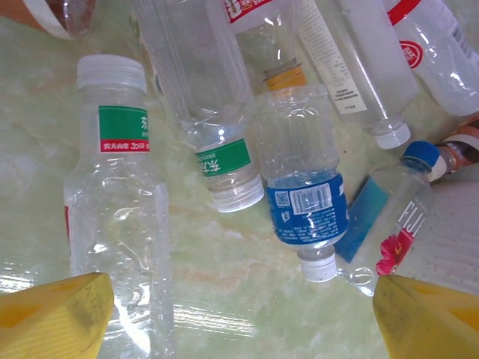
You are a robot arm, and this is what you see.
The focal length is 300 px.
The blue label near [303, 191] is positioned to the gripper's right.
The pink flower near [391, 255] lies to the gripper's right.
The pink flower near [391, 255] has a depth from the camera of 26.3 centimetres.
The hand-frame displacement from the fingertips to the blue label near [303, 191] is 4.4 centimetres to the right, 4.2 centimetres down and 11.9 centimetres forward.
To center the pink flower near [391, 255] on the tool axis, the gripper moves 13.3 centimetres to the right and 11.6 centimetres down.
